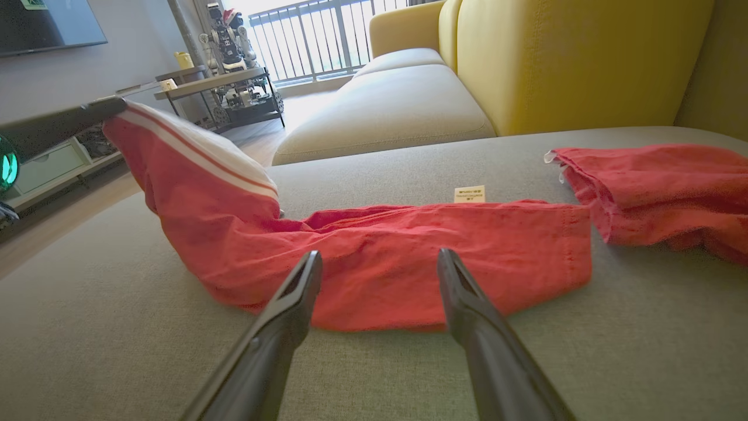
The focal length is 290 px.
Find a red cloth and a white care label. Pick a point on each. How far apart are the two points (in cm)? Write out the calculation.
Red cloth: at (663, 192), depth ≈ 17.9 cm
White care label: at (468, 195), depth ≈ 25.3 cm
Gap in the image plane ≈ 10.4 cm
Depth gap = 25.3 - 17.9 = 7.4 cm
Straight-line distance = sqrt(gap in the image plane^2 + depth gap^2) = sqrt(10.4^2 + 7.4^2) = 12.8 cm
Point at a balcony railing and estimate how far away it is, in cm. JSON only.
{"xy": [307, 35], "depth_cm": 355.3}
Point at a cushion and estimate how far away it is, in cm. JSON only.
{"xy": [404, 107], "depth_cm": 77.1}
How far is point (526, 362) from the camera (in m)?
0.062
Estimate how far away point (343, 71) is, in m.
3.738
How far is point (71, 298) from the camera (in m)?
0.288
